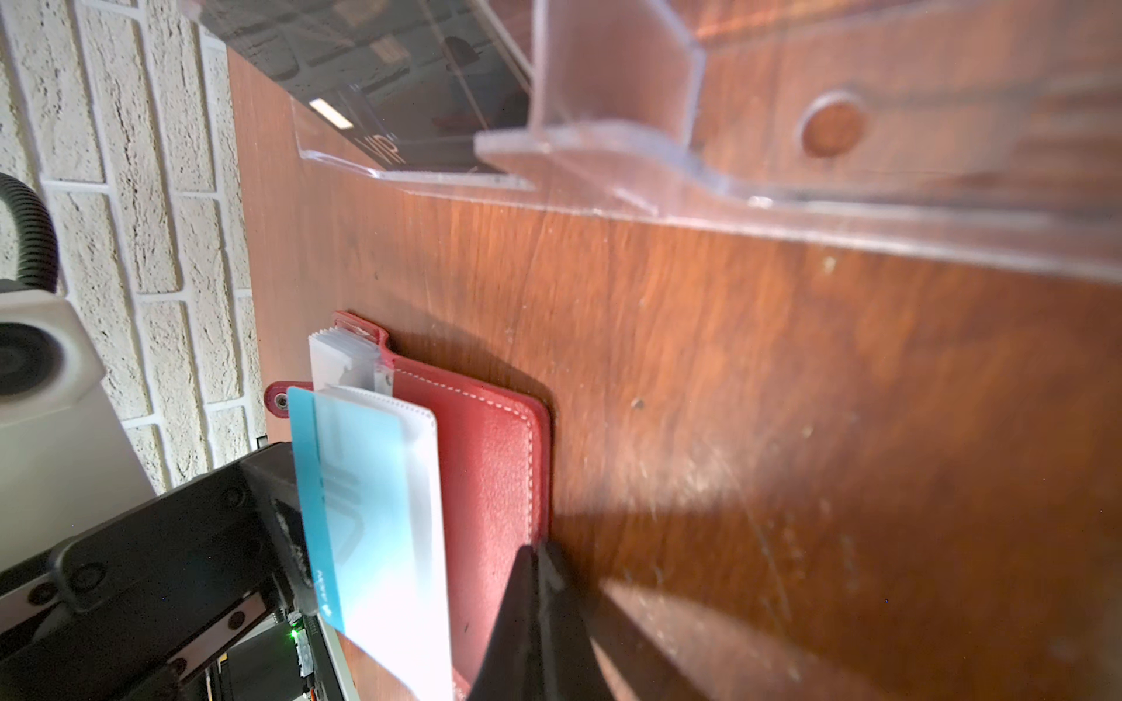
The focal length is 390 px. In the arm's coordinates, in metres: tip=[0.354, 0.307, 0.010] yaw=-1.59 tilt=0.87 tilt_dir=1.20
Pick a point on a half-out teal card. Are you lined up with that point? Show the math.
Half-out teal card: pixel (304, 474)
Going straight down, the gripper lands at: (548, 556)
Error right in the picture ≈ -0.091 m
Error up in the picture ≈ -0.003 m
Picture right, in the arm's axes = (cos(yaw), sin(yaw)) = (cos(-1.59), sin(-1.59)) = (-0.019, -1.000)
Picture up, in the arm's axes = (-sin(yaw), cos(yaw)) = (1.000, -0.019)
Move = error right · picture right + error up · picture up = -0.091 · (-0.019, -1.000) + (-0.003) · (1.000, -0.019) = (-0.001, 0.091) m
New position = tip + move = (0.354, 0.307) + (-0.001, 0.091) = (0.353, 0.398) m
Distance to move = √((-0.001)² + 0.091²) = 0.091 m
Lined up (within 0.02 m)? 0.091 ≥ 0.02, so no
